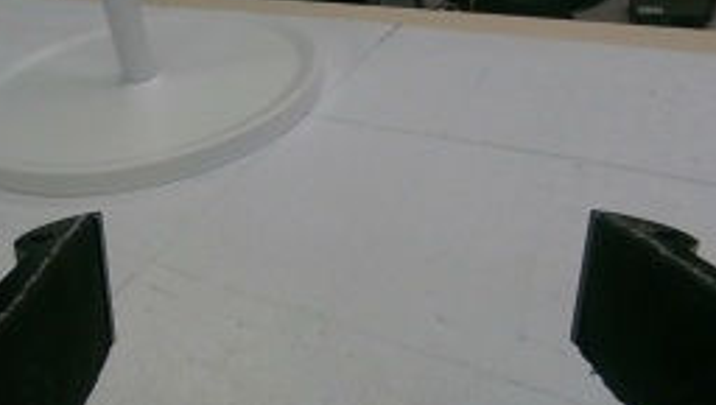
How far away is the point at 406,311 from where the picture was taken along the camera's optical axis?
19.5 centimetres

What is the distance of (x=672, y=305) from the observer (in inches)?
3.31

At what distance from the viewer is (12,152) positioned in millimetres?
272

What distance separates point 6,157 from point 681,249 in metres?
0.28

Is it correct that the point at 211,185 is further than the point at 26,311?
Yes

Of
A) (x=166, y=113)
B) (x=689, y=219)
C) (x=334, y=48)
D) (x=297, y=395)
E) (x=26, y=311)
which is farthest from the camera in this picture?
(x=334, y=48)

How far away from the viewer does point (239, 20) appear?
1.305 feet

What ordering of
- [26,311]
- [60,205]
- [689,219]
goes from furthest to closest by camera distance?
[60,205] > [689,219] > [26,311]

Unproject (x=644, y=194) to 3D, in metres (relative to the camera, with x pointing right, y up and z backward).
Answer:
(0.105, 0.003, -0.241)

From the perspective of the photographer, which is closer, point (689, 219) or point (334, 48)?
point (689, 219)

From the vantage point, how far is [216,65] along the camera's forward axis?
338mm

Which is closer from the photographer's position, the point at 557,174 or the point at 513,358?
the point at 513,358

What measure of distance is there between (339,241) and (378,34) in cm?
20.7

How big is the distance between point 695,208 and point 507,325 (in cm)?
9.3

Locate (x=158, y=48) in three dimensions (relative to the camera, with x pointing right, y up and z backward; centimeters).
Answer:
(-12.4, 9.5, -36.6)

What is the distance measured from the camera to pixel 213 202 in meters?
0.25

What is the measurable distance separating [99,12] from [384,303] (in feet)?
1.32

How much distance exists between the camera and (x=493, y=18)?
41.0 centimetres

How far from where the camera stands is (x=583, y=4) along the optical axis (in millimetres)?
1093

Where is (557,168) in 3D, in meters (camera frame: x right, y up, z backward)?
(0.079, 0.013, -0.258)

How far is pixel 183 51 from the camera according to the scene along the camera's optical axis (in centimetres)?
36.0

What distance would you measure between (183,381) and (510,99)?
21.2cm

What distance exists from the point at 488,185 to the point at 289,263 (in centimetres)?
8.8
